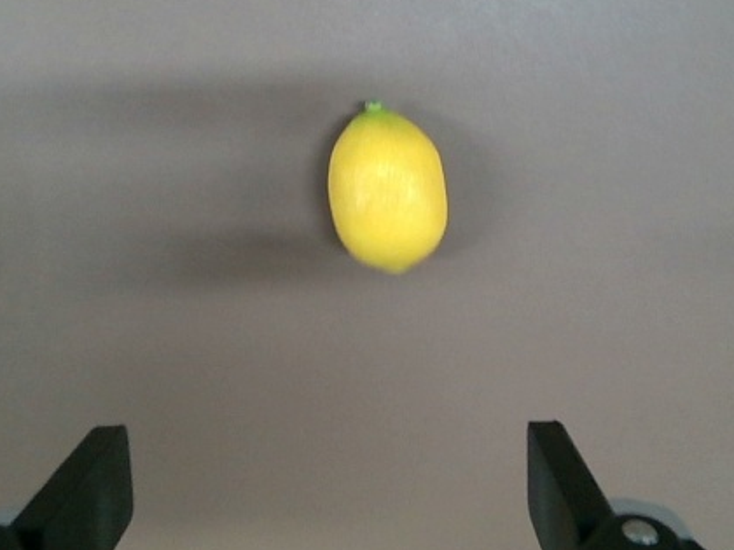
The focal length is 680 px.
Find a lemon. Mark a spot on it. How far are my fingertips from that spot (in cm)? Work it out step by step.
Where the fingertips would meet: pixel (330, 432), depth ~ 16.4 cm
Lemon: pixel (388, 196), depth ~ 35.1 cm
Ahead = object depth - fingertip depth = 35.1 - 16.4 = 18.7 cm
Right of the fingertips ~ 1.8 cm
Down from the fingertips ~ -5.4 cm
Distance = sqrt(ahead**2 + right**2 + down**2) = sqrt(18.7**2 + 1.8**2 + (-5.4)**2) = 19.5 cm
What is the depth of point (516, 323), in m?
0.425
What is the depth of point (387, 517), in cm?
46.0
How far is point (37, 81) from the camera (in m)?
0.394
